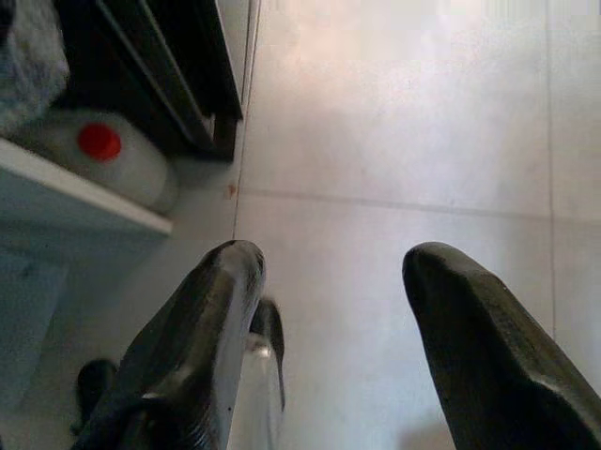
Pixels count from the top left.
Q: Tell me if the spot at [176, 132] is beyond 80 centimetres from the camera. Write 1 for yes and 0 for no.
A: 0
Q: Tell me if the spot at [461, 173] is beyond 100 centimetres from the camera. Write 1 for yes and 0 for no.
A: 0
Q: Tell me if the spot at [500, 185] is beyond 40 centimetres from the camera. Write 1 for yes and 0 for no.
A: 1
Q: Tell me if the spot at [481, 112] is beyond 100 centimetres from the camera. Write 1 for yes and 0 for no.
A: 0
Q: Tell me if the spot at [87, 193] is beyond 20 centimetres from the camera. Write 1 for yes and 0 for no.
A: 1
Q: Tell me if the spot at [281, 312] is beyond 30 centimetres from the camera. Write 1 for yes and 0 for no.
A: 1
